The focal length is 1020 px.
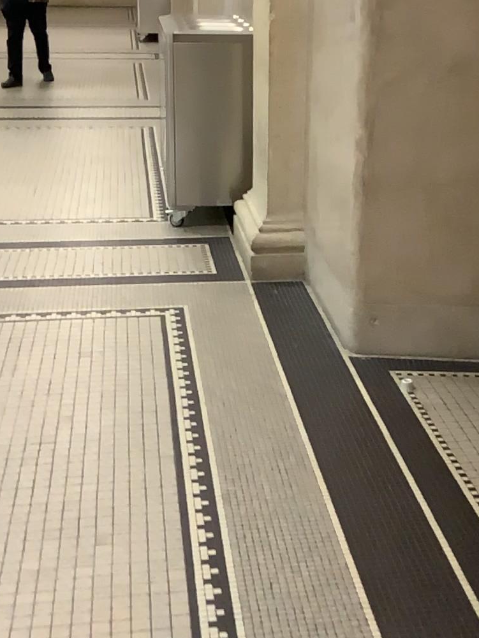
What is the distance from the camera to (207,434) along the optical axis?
319 centimetres

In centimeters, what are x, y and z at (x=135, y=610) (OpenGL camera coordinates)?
(-24, -67, -238)

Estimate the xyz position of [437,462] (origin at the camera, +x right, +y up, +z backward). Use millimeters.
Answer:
(595, -433, -3055)

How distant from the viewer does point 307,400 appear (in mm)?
3430

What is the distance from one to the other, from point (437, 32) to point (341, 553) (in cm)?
177

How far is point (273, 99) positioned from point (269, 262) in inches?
29.1

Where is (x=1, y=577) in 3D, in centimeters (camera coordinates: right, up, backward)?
(-57, -62, -250)

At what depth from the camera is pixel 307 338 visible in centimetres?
394

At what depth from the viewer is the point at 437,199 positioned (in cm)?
356

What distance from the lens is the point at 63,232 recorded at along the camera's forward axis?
16.3 feet

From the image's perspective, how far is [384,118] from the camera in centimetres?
345

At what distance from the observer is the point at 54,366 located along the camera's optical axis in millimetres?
3665

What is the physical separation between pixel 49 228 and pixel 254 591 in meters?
2.93

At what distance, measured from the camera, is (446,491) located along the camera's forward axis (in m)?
2.89

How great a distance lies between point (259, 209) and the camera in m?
4.73
